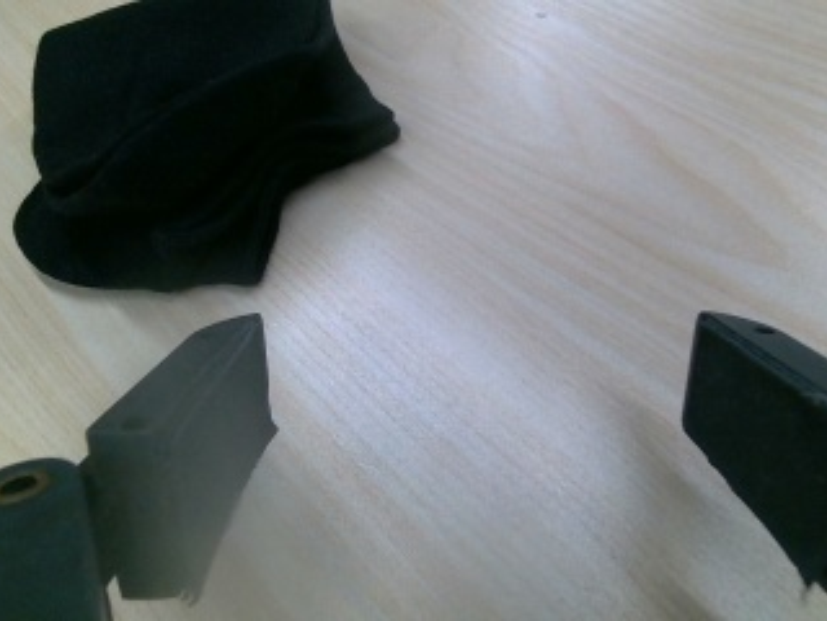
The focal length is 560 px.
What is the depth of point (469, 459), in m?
0.116
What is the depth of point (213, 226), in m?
0.129
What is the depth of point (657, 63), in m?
0.173
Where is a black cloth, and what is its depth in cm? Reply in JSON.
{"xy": [205, 104], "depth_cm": 11.9}
